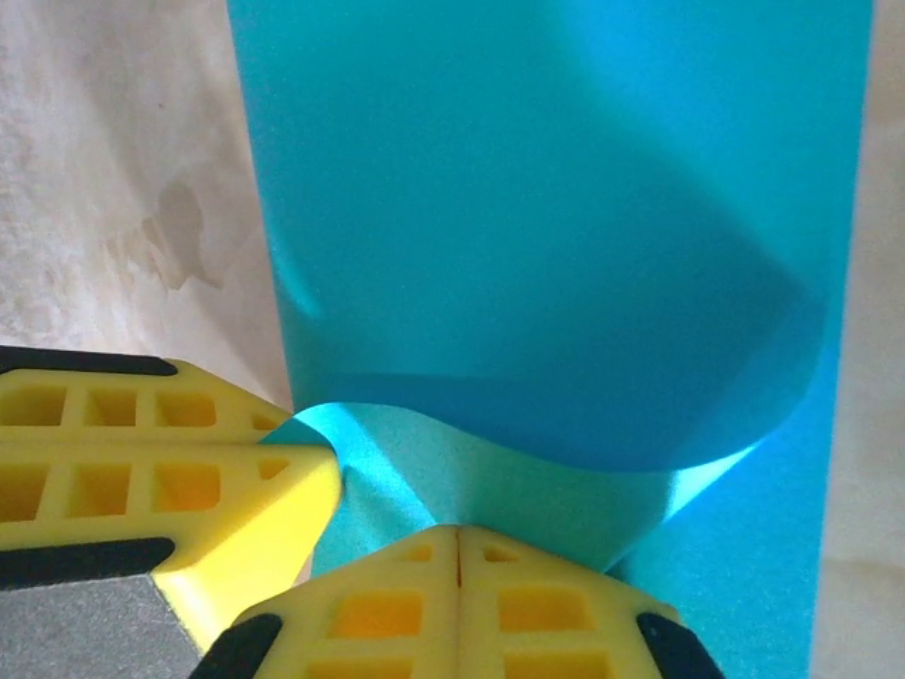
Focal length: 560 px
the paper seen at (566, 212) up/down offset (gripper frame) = up 58 mm
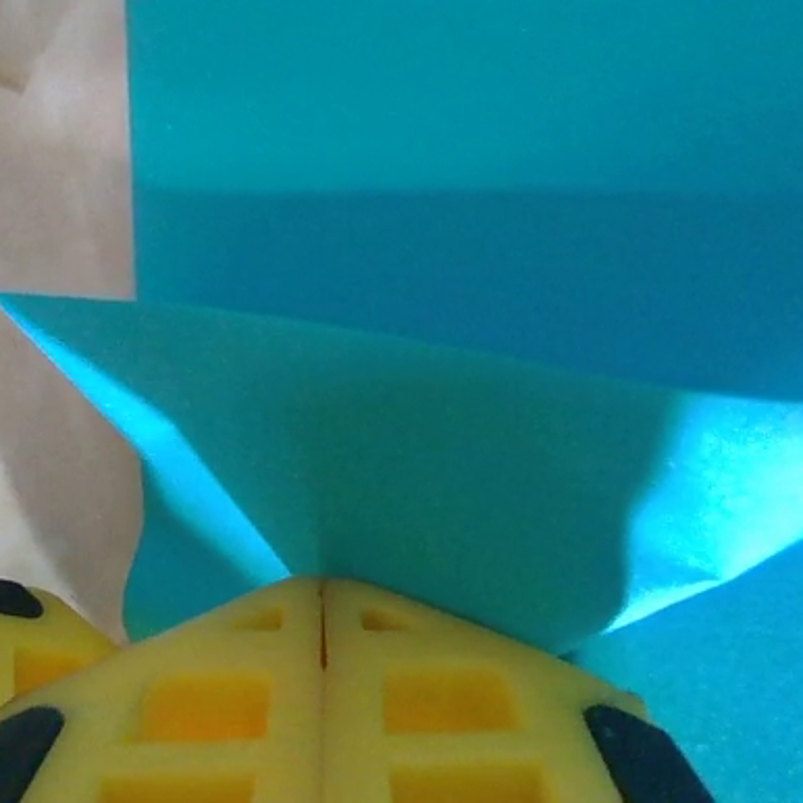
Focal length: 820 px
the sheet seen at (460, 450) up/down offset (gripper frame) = up 27 mm
